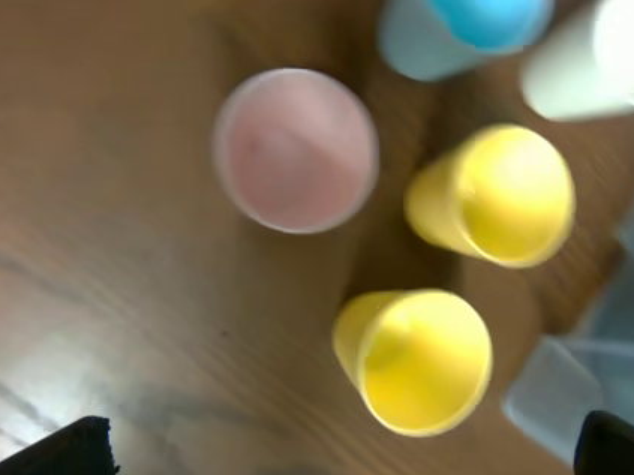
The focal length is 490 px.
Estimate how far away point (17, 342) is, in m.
0.273
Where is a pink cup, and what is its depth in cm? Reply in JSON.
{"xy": [296, 150], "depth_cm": 31.0}
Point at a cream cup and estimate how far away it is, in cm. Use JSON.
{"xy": [609, 57], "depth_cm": 28.5}
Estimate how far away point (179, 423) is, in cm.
30.2
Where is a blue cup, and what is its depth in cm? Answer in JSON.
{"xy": [466, 27], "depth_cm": 25.2}
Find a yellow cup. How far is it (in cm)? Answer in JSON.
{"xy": [417, 358], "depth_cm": 32.4}
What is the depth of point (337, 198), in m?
0.264
